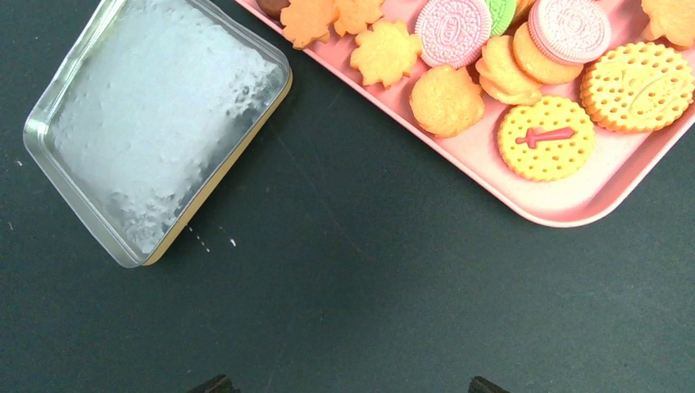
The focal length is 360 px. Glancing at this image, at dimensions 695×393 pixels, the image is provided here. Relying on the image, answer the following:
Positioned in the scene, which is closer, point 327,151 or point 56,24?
point 327,151

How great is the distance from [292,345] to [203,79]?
0.198 meters

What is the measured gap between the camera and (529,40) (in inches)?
7.39

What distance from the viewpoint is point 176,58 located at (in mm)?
271

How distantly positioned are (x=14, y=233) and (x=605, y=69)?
44.7 centimetres

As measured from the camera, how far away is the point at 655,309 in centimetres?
17.6

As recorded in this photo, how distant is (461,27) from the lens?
19.9 centimetres

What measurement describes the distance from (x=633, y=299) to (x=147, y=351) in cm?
30.3

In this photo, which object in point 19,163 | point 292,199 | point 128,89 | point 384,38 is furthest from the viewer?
point 19,163

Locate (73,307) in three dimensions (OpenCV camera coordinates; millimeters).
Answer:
(-216, 84, 275)

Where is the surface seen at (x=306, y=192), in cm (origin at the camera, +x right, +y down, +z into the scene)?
(-2.9, -0.4, 23.5)

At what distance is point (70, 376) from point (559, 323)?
1.113ft

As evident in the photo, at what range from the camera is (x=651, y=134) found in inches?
7.18

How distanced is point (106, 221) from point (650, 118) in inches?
13.89

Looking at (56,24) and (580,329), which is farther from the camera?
(56,24)

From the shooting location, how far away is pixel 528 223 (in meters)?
0.197

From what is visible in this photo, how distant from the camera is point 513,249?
0.647 ft

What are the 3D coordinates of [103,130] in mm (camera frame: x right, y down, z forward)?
(-197, -55, 283)

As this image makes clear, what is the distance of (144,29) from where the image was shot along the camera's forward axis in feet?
0.935

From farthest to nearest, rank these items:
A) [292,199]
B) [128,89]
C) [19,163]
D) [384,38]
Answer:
[19,163] → [128,89] → [292,199] → [384,38]

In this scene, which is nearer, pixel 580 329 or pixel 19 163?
pixel 580 329

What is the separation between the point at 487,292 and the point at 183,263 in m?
0.203

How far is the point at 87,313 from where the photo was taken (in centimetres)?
27.1
